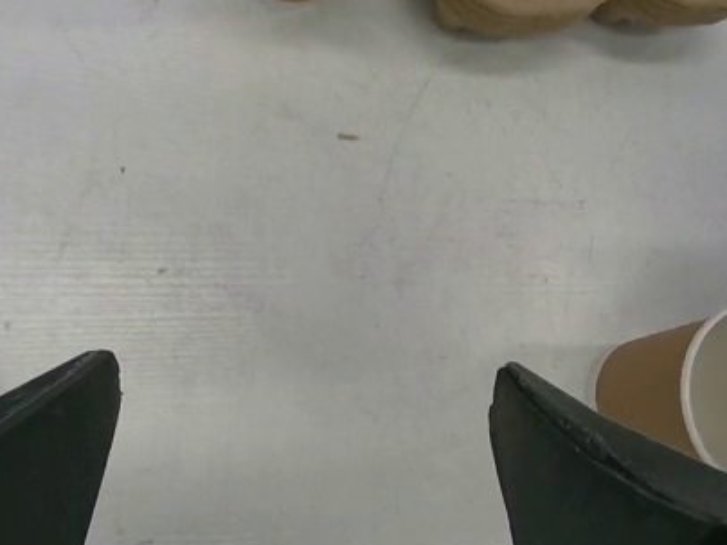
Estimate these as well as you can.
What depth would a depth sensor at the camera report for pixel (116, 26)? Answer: 357 millimeters
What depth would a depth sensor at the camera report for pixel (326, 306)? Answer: 366 millimeters
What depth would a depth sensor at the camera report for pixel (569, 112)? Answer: 435 millimeters
